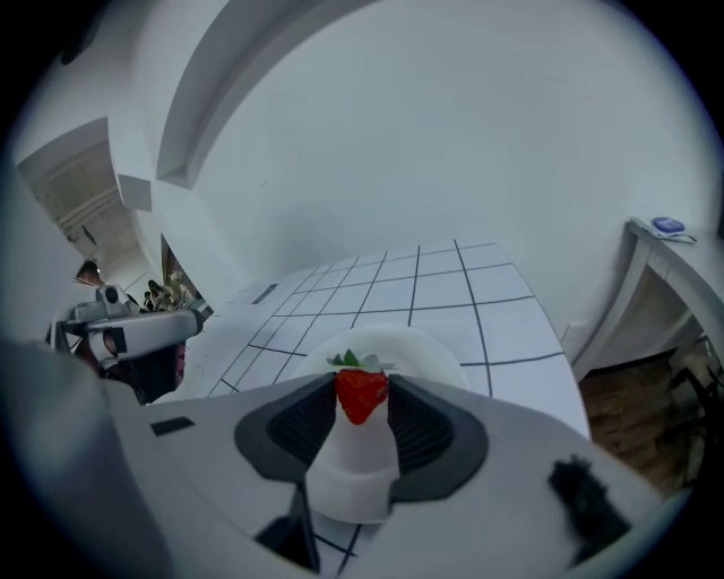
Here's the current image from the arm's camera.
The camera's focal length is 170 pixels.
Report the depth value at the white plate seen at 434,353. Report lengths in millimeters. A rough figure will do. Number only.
126
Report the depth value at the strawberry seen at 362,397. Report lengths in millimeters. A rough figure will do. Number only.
100
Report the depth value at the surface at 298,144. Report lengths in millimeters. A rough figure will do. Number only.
338
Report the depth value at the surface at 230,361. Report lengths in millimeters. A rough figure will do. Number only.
223
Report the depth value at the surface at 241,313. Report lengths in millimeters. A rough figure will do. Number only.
369
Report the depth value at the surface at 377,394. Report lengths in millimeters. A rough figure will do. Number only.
102
